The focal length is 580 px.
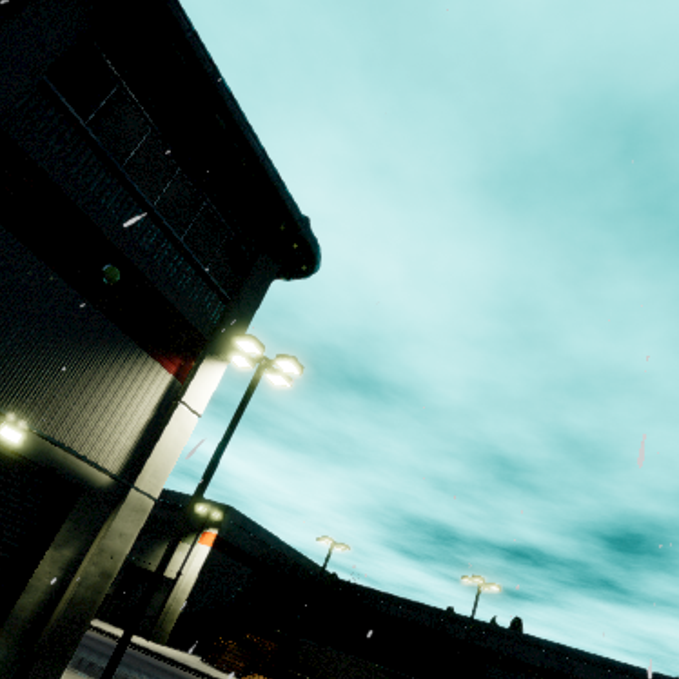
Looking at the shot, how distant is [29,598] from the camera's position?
1299 cm

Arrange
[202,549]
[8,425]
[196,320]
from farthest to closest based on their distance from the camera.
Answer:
[202,549]
[196,320]
[8,425]

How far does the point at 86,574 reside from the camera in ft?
45.6

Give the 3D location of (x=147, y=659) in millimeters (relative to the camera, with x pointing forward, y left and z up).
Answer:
(31908, 10459, -17895)

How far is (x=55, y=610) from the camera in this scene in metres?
13.5

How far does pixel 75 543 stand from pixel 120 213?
25.5 ft

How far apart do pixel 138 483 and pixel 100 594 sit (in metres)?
2.73

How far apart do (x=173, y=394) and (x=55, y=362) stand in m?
3.44

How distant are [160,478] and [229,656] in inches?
1137

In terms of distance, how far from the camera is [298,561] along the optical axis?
182 feet

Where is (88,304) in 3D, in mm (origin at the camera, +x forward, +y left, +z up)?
(13911, 5581, 681)

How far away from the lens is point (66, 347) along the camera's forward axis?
13.5 meters

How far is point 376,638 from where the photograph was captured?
153 ft

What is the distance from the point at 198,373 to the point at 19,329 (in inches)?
192

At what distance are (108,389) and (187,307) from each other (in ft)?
10.4

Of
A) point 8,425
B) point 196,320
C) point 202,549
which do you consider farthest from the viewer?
point 202,549

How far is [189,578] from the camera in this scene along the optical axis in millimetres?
44154

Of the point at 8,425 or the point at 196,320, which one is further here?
the point at 196,320

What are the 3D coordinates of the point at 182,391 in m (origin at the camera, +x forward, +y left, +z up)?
(16.22, 4.17, -1.52)

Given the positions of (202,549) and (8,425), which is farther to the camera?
(202,549)

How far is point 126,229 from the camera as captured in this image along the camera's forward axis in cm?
1468

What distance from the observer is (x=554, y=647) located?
49.6 m
